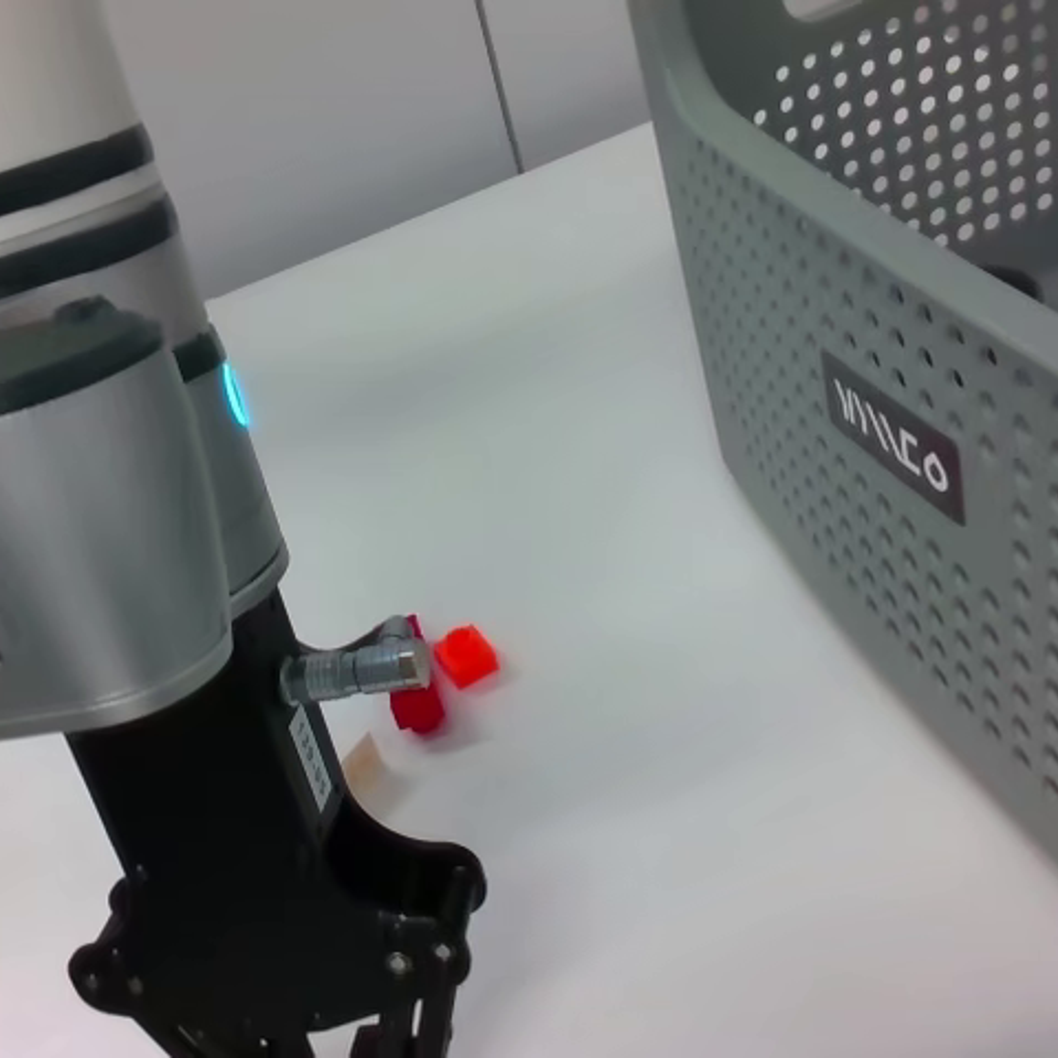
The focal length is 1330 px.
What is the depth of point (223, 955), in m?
0.255
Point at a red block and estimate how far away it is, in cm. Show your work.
Location: (466, 655)
Edge pixels: (452, 631), (479, 679)
Size in pixels = √((479 - 452)² + (679 - 631)²) = 55 px
Actual size ≈ 1.8 cm
Distance from the camera = focal length · actual size / size in pixels = 1330 · 1.8 / 55 = 43.5 cm
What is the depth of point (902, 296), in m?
0.263
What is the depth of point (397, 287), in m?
0.657
